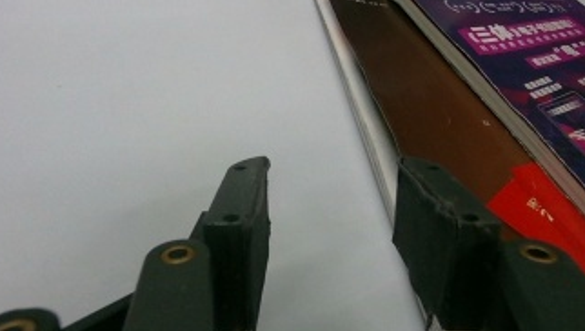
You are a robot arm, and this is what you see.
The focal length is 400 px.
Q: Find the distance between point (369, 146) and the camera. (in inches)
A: 7.0in
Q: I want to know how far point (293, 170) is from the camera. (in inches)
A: 6.5in
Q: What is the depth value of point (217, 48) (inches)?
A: 8.2in
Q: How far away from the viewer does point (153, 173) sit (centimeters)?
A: 15.0cm
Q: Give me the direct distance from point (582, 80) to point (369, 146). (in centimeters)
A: 15.5cm
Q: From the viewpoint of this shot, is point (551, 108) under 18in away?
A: Yep
